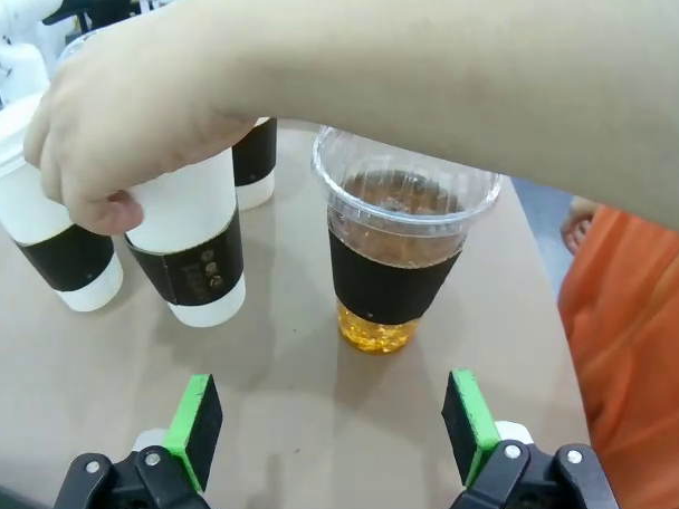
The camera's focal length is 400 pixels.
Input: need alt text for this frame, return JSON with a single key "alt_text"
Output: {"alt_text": "A hand reaching for sleeved cups on a table, seen from above a robot-style gripper"}
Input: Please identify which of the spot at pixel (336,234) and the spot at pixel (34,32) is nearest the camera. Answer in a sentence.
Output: Of the spot at pixel (34,32) and the spot at pixel (336,234), the one nearer the lens is the spot at pixel (336,234).
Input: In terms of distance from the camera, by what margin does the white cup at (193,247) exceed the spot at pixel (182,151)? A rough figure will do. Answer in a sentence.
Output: The camera's distance to the white cup at (193,247) is greater than its distance to the spot at pixel (182,151) by 10 centimetres.
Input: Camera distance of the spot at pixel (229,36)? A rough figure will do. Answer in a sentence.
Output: The distance from the camera to the spot at pixel (229,36) comes out to 10 centimetres.
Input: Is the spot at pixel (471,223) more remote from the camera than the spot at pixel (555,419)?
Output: No.
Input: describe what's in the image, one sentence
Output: A person's arm reaches across a light tabletop to white cups with black sleeves, next to a clear cup of amber liquid, with two green-and-black gripper jaws at the bottom of the frame.
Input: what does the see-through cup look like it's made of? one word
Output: Plastic
